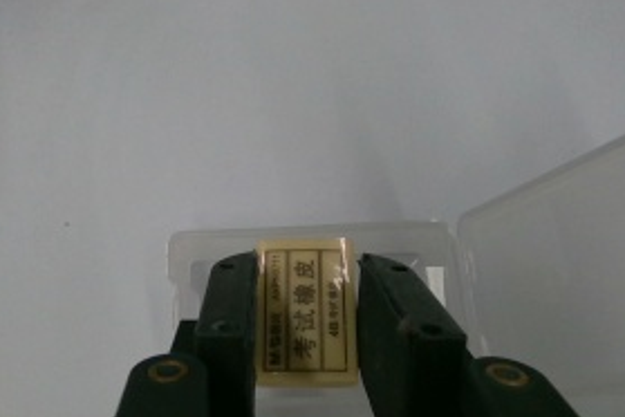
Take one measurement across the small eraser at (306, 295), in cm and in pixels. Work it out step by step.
Physical size ≈ 2.8 cm
Edges: (306, 241), (306, 386)
Apparent size = 386 - 241 = 145 px
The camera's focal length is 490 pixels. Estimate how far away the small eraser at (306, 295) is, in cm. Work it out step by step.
Depth = focal length · physical size / apparent size = 490 · 2.8 / 145 = 9.5 cm
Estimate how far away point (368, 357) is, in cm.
8.4
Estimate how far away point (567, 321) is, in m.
0.132
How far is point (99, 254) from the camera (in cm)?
14.5
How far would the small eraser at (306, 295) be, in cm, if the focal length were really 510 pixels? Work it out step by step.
Depth = focal length · physical size / apparent size = 510 · 2.8 / 145 = 9.8 cm
